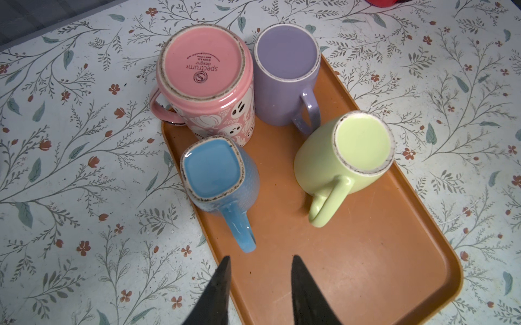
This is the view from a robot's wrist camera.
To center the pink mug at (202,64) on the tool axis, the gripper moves 1.9 in to the left and 3.5 in up.
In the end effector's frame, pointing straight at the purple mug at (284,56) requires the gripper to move up.
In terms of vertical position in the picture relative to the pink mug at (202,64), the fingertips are further down.
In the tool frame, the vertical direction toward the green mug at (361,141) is up.
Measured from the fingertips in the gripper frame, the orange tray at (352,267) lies 4.7 in to the right, 5.1 in down and 3.5 in forward.
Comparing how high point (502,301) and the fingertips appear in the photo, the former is lower.
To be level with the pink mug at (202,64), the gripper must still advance 4.8 in.
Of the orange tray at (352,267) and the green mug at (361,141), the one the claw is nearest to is the green mug.
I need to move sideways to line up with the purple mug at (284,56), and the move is 1.1 in to the right.
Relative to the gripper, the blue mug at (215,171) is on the left.
